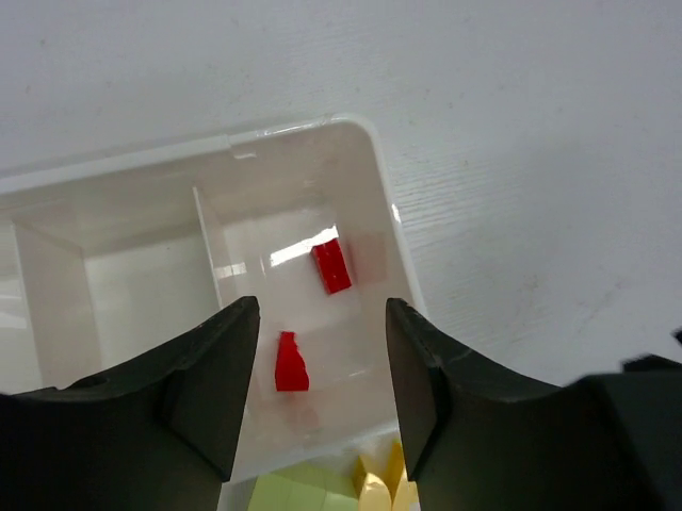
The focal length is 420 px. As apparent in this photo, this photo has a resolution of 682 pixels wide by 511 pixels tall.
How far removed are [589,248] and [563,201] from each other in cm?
3.9

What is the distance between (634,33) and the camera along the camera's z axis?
325 millimetres

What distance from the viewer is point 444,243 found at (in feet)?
0.934

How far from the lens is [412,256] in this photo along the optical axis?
0.281 m

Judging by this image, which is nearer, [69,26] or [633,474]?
[633,474]

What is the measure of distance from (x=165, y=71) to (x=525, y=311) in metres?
0.295

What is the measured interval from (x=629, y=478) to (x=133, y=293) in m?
0.270

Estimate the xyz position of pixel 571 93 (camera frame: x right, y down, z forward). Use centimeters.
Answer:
(17.2, -12.7, 31.2)

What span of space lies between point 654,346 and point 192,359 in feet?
1.074

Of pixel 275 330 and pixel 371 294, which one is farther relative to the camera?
pixel 275 330

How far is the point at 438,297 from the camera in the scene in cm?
27.9

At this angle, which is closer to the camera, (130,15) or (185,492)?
(185,492)

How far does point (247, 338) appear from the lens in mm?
134

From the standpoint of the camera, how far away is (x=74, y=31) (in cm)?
27.7

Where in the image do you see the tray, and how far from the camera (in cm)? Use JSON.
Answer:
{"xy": [368, 171], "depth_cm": 20.0}

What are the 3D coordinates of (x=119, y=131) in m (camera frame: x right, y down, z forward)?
(-0.147, -0.085, 0.271)

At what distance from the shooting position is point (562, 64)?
12.36 inches

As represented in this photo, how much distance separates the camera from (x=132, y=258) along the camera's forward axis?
0.258 m
